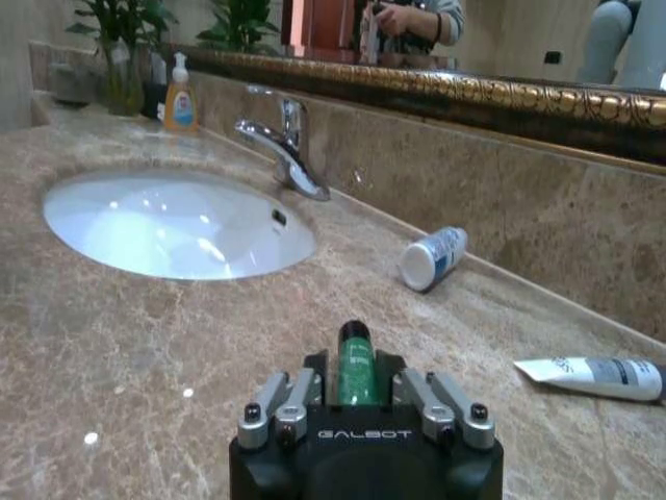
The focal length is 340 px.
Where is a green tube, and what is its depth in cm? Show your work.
Pixel: (357, 384)
Edges: (339, 363), (374, 363)
Span in pixels = 374 − 339 = 35 px
Physical span ≈ 2.1 cm
Distance = focal length × physical span ÷ span in pixels = 340 × 2.1 ÷ 35 = 20.4 cm
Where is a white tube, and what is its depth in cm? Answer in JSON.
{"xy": [628, 379], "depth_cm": 25.3}
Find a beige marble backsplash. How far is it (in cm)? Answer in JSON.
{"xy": [572, 223], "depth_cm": 39.1}
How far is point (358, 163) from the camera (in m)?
0.617
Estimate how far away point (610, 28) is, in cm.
98.9
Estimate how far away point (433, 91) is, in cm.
48.9
